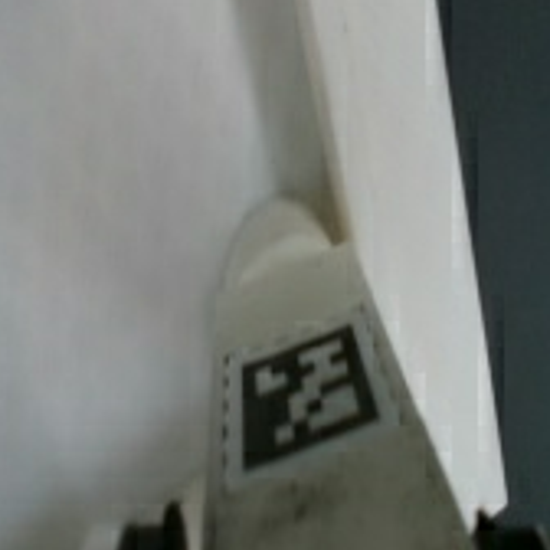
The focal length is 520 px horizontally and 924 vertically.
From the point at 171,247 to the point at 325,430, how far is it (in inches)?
3.15

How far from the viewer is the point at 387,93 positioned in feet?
0.390

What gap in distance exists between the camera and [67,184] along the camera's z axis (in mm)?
141

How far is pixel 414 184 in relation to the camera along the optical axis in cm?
12.3

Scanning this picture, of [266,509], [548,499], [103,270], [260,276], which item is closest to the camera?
[266,509]

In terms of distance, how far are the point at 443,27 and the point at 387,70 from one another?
3.7 cm

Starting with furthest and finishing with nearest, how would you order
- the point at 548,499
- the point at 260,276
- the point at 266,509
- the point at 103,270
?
the point at 548,499
the point at 103,270
the point at 260,276
the point at 266,509

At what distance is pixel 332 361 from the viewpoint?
0.289 feet

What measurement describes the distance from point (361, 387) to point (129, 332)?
0.285ft

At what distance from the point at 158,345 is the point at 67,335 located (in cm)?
2.5

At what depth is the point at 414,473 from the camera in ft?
0.220

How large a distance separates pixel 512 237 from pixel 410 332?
5.0 cm

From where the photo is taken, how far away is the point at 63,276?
14.5 centimetres

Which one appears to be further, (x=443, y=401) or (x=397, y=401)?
(x=443, y=401)

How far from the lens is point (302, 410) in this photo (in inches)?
3.21

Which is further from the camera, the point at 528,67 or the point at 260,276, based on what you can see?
the point at 528,67

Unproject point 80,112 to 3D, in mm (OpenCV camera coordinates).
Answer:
(-51, -24, 139)

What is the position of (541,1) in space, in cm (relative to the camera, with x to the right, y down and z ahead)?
(7.6, -4.4, 14.6)

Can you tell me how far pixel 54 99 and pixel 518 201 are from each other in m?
0.133

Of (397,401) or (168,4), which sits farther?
(168,4)

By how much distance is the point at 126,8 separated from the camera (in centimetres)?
13.6

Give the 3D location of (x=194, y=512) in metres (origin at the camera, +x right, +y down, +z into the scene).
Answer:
(-0.022, 0.037, 0.144)

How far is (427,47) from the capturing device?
118 millimetres
